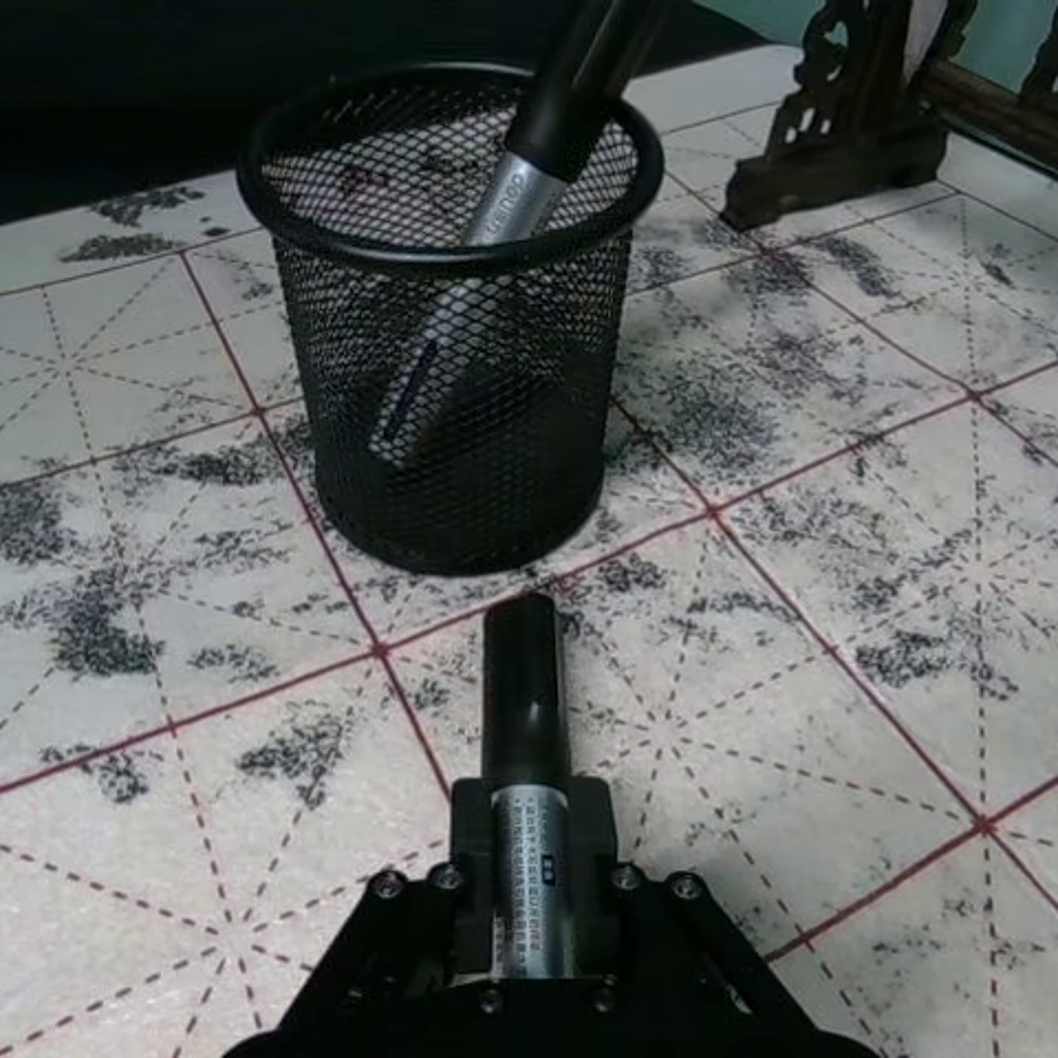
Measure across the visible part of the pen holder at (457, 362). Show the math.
Physical span ≈ 12.3 cm
Edge pixels: (425, 67), (546, 552)
Apparent span = √((546 - 425)² + (552 - 67)²) = 500 px
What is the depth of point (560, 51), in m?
0.184
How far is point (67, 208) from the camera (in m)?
0.347
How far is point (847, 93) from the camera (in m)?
0.312
